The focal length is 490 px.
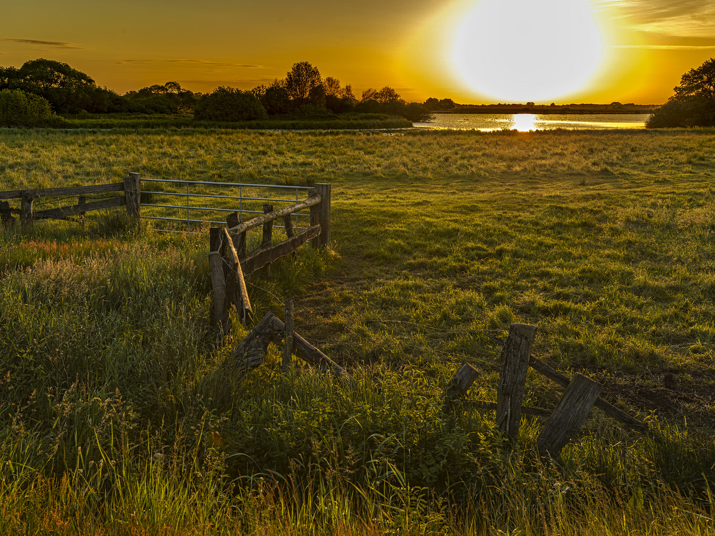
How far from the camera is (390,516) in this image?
102 inches

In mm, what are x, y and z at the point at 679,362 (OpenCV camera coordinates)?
(3795, 1107, 5822)

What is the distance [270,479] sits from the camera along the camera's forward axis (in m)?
3.06

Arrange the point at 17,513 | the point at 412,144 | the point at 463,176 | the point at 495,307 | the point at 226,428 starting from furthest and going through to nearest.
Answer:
the point at 412,144
the point at 463,176
the point at 495,307
the point at 226,428
the point at 17,513

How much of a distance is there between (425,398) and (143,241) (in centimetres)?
724

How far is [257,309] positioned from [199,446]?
3.63 meters

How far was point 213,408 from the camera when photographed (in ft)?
12.1

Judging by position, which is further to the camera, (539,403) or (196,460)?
(539,403)

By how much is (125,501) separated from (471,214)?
13.5 m

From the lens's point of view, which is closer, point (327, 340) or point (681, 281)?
point (327, 340)

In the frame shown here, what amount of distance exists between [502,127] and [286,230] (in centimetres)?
6584

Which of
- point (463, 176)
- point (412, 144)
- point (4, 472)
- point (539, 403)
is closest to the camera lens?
point (4, 472)

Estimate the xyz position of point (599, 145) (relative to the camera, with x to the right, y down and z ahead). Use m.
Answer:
(19.29, -9.82, 39.47)

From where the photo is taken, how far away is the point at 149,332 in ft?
15.7

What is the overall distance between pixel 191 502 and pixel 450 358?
12.4 ft

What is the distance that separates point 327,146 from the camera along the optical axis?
3945 cm

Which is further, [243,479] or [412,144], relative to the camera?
[412,144]

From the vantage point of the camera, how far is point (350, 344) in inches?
220

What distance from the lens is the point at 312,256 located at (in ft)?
31.1

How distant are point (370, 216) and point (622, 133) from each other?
49741 mm

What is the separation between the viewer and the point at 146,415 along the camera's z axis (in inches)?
145

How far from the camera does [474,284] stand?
8.82m

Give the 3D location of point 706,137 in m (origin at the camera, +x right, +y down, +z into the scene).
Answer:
(30.80, -11.54, 43.64)
